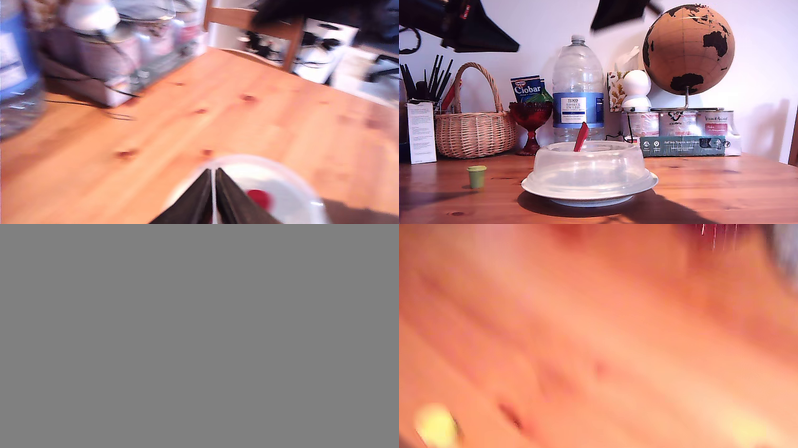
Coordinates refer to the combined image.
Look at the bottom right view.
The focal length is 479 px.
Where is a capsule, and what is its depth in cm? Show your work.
Location: (436, 426)
Edges: (423, 440), (453, 418)
Apparent size = sqrt((453 - 423)^2 + (440 - 418)^2) = 37 px
Real size: about 3.3 cm
Depth = focal length * real size / apparent size = 479 * 3.3 / 37 = 42.7 cm
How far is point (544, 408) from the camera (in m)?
0.440
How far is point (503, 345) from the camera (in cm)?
48.9
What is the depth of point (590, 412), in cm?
42.8
